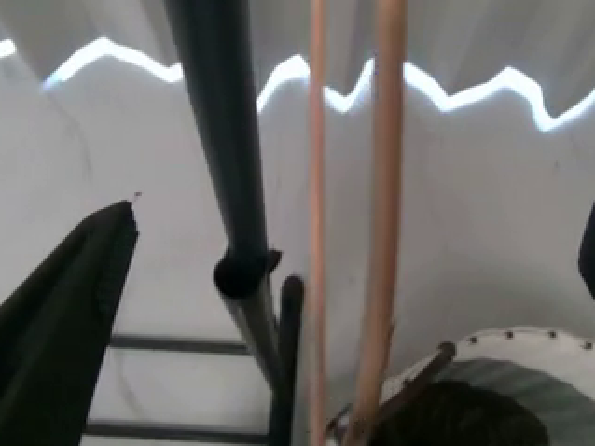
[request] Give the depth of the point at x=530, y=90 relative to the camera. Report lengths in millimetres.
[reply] It's 1217 mm away.
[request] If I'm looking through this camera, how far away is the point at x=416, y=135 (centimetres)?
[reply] Looks like 118.8 cm.
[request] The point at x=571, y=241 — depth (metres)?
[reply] Close to 1.124 m.
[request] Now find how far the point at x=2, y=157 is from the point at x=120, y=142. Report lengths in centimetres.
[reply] About 22.1 cm.
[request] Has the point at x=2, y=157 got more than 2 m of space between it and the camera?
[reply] nope
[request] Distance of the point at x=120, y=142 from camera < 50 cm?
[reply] nope
